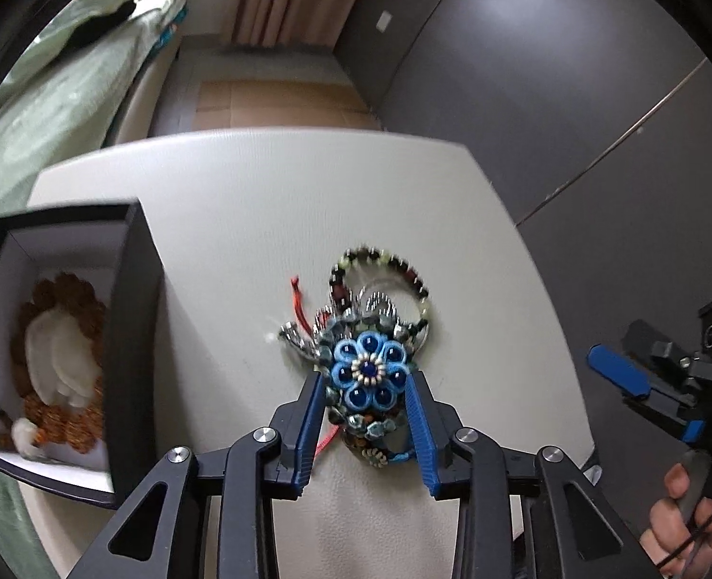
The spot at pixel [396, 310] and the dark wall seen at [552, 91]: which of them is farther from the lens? The dark wall seen at [552, 91].
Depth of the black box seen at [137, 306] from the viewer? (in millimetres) 98 mm.
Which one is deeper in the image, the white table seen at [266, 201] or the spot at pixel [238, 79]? The spot at pixel [238, 79].
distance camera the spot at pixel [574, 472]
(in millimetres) 47 mm.
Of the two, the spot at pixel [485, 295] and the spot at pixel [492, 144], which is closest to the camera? The spot at pixel [485, 295].
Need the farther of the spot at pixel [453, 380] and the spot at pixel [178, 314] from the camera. The spot at pixel [453, 380].
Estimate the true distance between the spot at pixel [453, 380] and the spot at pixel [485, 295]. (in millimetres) 75 mm.
